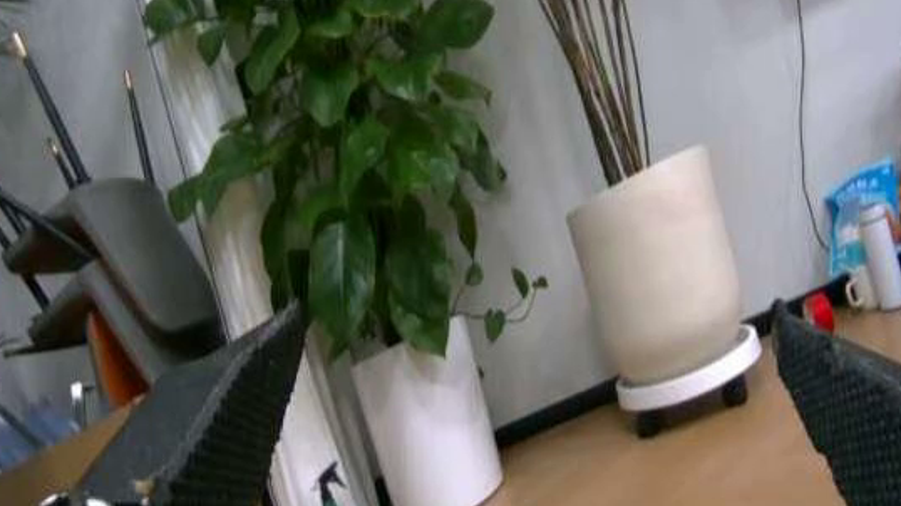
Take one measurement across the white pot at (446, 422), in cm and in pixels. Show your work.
Actual span: about 34.9 cm
Edges: (374, 443), (486, 411)
Apparent span = sqrt((486 - 374)^2 + (443 - 411)^2) = 116 px
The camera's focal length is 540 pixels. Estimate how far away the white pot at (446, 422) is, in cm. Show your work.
Distance = focal length * actual span / apparent span = 540 * 34.9 / 116 = 162.5 cm
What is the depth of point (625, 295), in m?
1.426
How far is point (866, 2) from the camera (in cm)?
171.5
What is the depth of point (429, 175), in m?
1.426
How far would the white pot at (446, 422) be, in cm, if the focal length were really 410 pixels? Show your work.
Distance = focal length * actual span / apparent span = 410 * 34.9 / 116 = 123.4 cm
